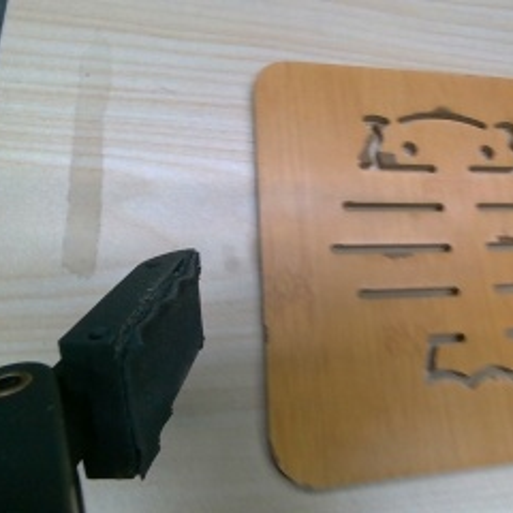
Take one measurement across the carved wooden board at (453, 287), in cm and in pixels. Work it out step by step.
Real size ≈ 14.3 cm
Edges: (444, 74), (461, 467)
Size in the image = √((461 - 444)² + (467 - 74)²) = 393 px
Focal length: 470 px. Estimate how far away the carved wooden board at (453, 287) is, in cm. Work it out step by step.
Depth = focal length · real size / size in the image = 470 · 14.3 / 393 = 17.1 cm
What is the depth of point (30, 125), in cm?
14.3
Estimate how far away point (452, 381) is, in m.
0.14
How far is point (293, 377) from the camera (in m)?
0.14
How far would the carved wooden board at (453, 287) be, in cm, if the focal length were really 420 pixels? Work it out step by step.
Depth = focal length · real size / size in the image = 420 · 14.3 / 393 = 15.3 cm
